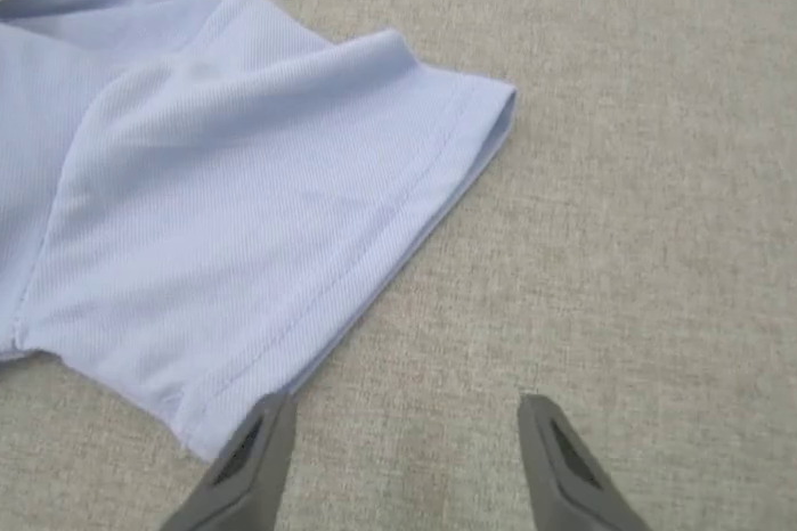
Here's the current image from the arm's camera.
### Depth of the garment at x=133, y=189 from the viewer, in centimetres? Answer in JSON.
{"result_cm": 16.6}

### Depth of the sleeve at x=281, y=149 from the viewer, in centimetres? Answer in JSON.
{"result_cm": 17.8}

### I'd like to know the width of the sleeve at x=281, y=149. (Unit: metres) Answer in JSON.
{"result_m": 0.141}

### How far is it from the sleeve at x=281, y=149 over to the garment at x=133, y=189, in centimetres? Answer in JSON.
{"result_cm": 4.6}

